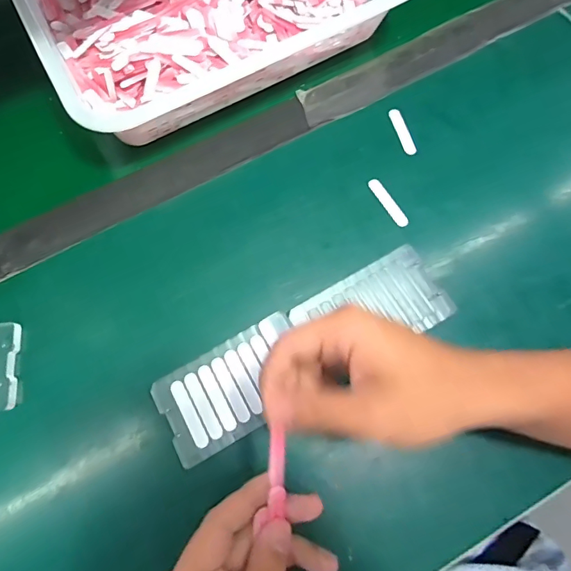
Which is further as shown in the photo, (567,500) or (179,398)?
(567,500)

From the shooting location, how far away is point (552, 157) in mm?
445

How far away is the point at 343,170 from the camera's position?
0.42 meters

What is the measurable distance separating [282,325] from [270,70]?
0.24 meters

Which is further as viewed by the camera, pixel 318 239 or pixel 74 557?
pixel 318 239

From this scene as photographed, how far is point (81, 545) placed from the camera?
0.33 meters

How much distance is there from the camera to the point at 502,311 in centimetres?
40.5

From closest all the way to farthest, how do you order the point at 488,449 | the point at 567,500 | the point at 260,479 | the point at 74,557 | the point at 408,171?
1. the point at 260,479
2. the point at 74,557
3. the point at 488,449
4. the point at 408,171
5. the point at 567,500

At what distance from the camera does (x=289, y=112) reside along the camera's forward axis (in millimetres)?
436

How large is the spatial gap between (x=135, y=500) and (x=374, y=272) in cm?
25.3

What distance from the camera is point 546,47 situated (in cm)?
47.1

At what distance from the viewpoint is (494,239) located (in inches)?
16.37

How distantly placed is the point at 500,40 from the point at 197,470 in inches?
20.37

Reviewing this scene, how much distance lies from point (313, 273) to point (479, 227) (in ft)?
0.51

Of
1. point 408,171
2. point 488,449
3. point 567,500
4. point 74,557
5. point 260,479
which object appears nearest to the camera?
point 260,479

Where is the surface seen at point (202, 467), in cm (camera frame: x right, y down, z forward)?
(-6.4, 13.0, 34.5)

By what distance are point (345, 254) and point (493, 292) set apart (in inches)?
5.04

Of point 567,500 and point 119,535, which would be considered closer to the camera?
point 119,535

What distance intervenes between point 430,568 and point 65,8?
582 mm

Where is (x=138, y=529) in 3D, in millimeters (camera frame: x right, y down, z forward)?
(-108, 169, 335)

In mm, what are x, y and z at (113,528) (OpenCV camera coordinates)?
(-126, 170, 335)

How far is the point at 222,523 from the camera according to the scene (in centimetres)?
26.8

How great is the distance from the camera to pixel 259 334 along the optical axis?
14.53 inches
